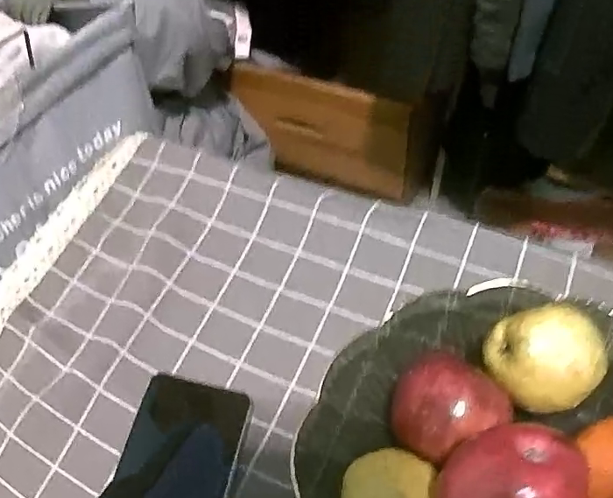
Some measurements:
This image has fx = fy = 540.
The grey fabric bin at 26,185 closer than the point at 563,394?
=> No.
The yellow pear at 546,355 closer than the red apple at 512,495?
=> No.
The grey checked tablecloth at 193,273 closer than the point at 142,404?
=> No.
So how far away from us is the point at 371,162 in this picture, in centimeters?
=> 86.8cm.
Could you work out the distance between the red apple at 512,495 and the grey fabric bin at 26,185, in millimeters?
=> 428mm.
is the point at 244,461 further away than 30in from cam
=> No.
